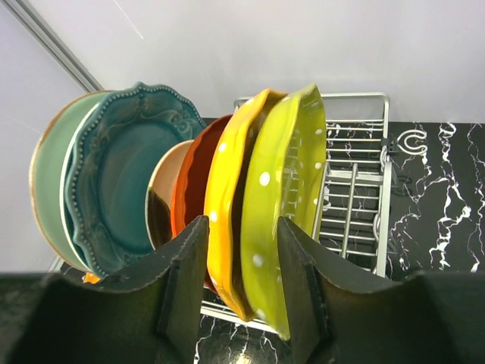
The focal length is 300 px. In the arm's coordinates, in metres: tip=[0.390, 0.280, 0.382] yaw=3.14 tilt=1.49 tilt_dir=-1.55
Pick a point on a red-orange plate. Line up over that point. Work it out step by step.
Red-orange plate: pixel (193, 182)
Going straight down, the gripper lands at: (256, 244)
Error right in the image ≈ -0.048 m
Error up in the image ≈ 0.059 m
Image right, in the arm's axes = (cos(yaw), sin(yaw)) = (cos(3.14), sin(3.14)) = (-1.000, 0.002)
Image up, in the arm's axes = (-sin(yaw), cos(yaw)) = (-0.002, -1.000)
Move = error right × image right + error up × image up = -0.048 × (-1.000, 0.002) + 0.059 × (-0.002, -1.000) = (0.048, -0.059) m
Goal = tip + move = (0.390, 0.280) + (0.048, -0.059) = (0.438, 0.221) m
Distance to move = √(0.048² + (-0.059)²) = 0.076 m
Lined up before the move (within 0.02 m)? 0.076 ≥ 0.02, so no
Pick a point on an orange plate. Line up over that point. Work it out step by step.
Orange plate: pixel (227, 174)
Going straight down, the gripper lands at: (256, 244)
Error right in the image ≈ -0.011 m
Error up in the image ≈ 0.039 m
Image right, in the arm's axes = (cos(yaw), sin(yaw)) = (cos(3.14), sin(3.14)) = (-1.000, 0.002)
Image up, in the arm's axes = (-sin(yaw), cos(yaw)) = (-0.002, -1.000)
Move = error right × image right + error up × image up = -0.011 × (-1.000, 0.002) + 0.039 × (-0.002, -1.000) = (0.011, -0.039) m
Goal = tip + move = (0.390, 0.280) + (0.011, -0.039) = (0.401, 0.241) m
Distance to move = √(0.011² + (-0.039)²) = 0.041 m
Lined up before the move (within 0.02 m)? 0.041 ≥ 0.02, so no
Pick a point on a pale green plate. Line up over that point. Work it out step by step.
Pale green plate: pixel (49, 174)
Going straight down, the gripper lands at: (256, 244)
Error right in the image ≈ -0.161 m
Error up in the image ≈ 0.072 m
Image right, in the arm's axes = (cos(yaw), sin(yaw)) = (cos(3.14), sin(3.14)) = (-1.000, 0.002)
Image up, in the arm's axes = (-sin(yaw), cos(yaw)) = (-0.002, -1.000)
Move = error right × image right + error up × image up = -0.161 × (-1.000, 0.002) + 0.072 × (-0.002, -1.000) = (0.161, -0.072) m
Goal = tip + move = (0.390, 0.280) + (0.161, -0.072) = (0.551, 0.208) m
Distance to move = √(0.161² + (-0.072)²) = 0.176 m
Lined up before the move (within 0.02 m)? 0.176 ≥ 0.02, so no
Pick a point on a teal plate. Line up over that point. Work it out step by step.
Teal plate: pixel (125, 182)
Going straight down, the gripper lands at: (256, 244)
Error right in the image ≈ -0.133 m
Error up in the image ≈ 0.093 m
Image right, in the arm's axes = (cos(yaw), sin(yaw)) = (cos(3.14), sin(3.14)) = (-1.000, 0.002)
Image up, in the arm's axes = (-sin(yaw), cos(yaw)) = (-0.002, -1.000)
Move = error right × image right + error up × image up = -0.133 × (-1.000, 0.002) + 0.093 × (-0.002, -1.000) = (0.133, -0.093) m
Goal = tip + move = (0.390, 0.280) + (0.133, -0.093) = (0.523, 0.187) m
Distance to move = √(0.133² + (-0.093)²) = 0.162 m
Lined up before the move (within 0.02 m)? 0.162 ≥ 0.02, so no
